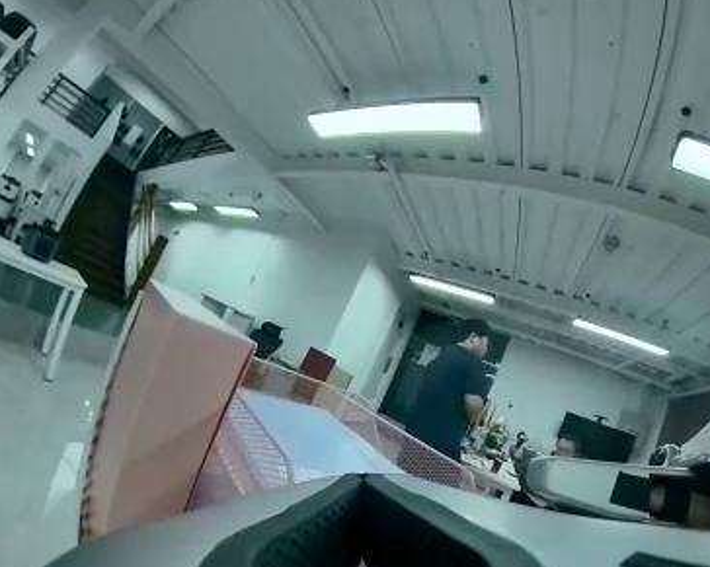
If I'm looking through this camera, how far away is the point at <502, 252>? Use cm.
About 321.4 centimeters.
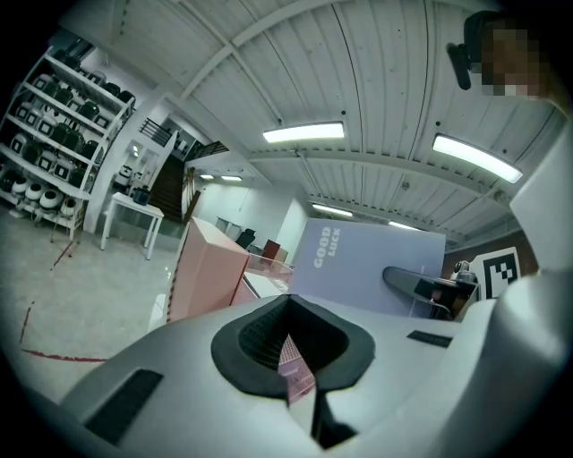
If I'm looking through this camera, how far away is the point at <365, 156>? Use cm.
About 182.5 centimeters.
